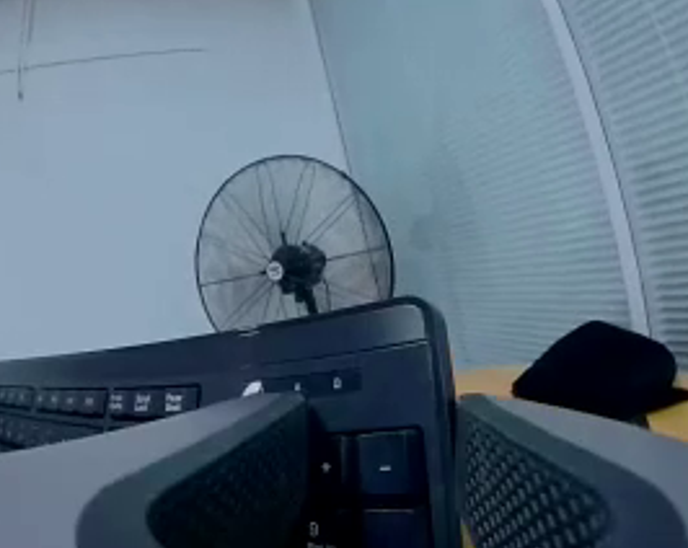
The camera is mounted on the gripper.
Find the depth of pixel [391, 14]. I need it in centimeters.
The camera is 104.4 cm from pixel [391, 14].
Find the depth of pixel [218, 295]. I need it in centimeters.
The camera is 132.9 cm from pixel [218, 295].
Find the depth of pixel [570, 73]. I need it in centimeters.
The camera is 60.4 cm from pixel [570, 73].
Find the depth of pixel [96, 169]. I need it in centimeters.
The camera is 141.7 cm from pixel [96, 169].
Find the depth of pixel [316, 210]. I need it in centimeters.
The camera is 130.4 cm from pixel [316, 210].
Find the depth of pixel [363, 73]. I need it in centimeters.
The camera is 128.1 cm from pixel [363, 73].
